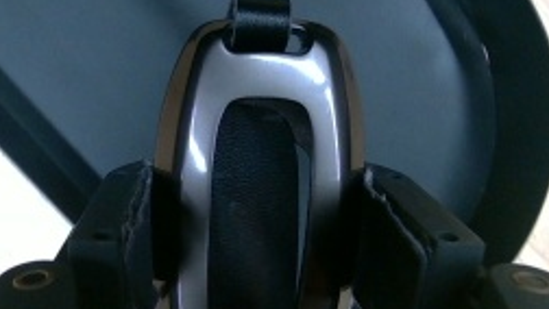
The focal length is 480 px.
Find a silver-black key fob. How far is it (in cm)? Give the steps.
Location: (247, 238)
Opposite edges: (155, 227), (356, 227)
Apparent size = 356 − 155 = 201 px
Actual size ≈ 3.6 cm
Distance = focal length × actual size / apparent size = 480 × 3.6 / 201 = 8.6 cm
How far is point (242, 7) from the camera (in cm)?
7.4
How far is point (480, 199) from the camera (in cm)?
18.9
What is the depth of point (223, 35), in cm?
7.8
